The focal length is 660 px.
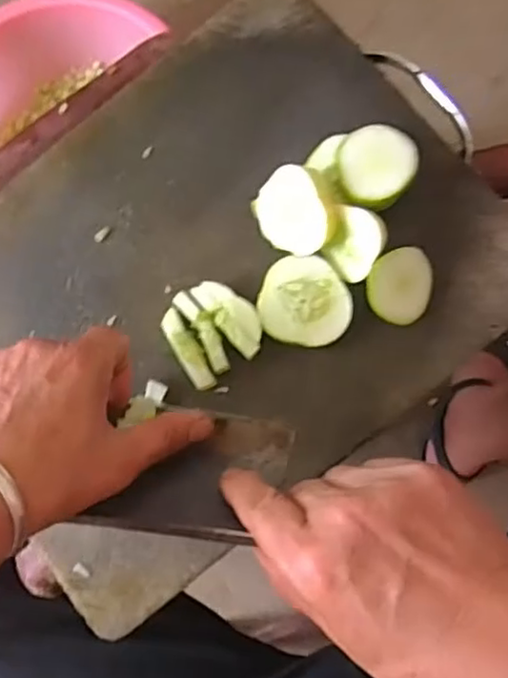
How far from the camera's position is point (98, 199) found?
0.428 meters

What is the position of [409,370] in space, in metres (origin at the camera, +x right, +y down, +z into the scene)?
(0.092, 0.019, 0.392)

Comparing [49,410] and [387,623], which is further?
[49,410]

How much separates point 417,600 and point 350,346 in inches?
7.11

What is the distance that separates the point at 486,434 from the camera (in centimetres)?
65.5

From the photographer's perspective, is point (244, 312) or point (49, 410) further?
point (244, 312)

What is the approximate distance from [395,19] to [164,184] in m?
0.552

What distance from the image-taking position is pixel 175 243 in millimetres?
424

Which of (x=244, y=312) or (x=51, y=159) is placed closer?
(x=244, y=312)

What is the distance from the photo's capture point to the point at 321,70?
424 millimetres

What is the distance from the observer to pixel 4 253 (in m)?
0.431

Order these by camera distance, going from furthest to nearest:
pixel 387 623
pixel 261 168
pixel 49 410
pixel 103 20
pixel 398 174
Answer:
1. pixel 103 20
2. pixel 261 168
3. pixel 398 174
4. pixel 49 410
5. pixel 387 623

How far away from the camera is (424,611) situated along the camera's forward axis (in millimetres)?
241

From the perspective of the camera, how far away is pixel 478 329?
0.398m

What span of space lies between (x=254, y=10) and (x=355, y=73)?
0.080m

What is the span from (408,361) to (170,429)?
15.0cm

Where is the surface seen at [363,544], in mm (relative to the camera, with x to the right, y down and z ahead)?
(42, 78, 247)

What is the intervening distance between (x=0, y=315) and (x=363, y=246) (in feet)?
0.770

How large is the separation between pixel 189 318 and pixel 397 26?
611 millimetres

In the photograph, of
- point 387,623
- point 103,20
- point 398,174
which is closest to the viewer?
point 387,623

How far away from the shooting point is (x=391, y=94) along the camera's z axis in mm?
418

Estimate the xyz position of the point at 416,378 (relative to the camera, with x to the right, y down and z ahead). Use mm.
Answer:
(97, 23, 391)

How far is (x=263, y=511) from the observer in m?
0.278
